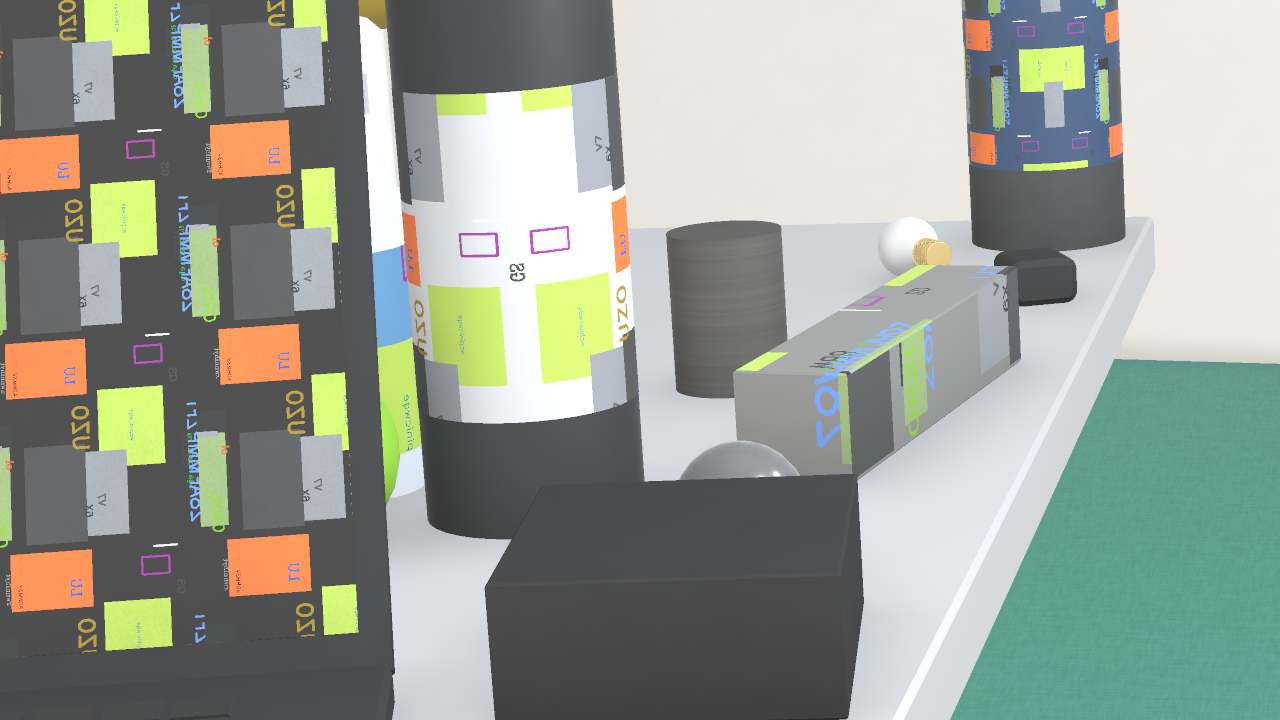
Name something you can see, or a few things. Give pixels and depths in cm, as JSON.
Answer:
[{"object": "bulb", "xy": [911, 246], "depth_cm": 141.2}]

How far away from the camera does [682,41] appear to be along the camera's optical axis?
15.849ft

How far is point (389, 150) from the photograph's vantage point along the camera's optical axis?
4.203 feet

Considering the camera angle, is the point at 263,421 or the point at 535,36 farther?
the point at 535,36

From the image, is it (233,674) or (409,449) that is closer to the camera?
(233,674)

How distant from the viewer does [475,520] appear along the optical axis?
1018 millimetres

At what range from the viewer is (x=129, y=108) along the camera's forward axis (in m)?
0.88

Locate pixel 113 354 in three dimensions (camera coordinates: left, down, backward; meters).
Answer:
(0.150, -0.002, -0.865)

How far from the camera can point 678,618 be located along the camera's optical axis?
2.654 ft

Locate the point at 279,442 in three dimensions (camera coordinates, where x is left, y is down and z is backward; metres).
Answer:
(0.102, 0.023, -0.859)

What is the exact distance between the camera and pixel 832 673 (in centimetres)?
80.7

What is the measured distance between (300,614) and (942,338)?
368mm

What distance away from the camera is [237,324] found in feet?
2.85

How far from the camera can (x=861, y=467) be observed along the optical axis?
1063mm

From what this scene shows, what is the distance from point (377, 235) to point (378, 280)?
0.052 feet

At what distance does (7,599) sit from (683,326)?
0.41m

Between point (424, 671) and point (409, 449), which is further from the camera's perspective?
point (409, 449)

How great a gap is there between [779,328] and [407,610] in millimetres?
312
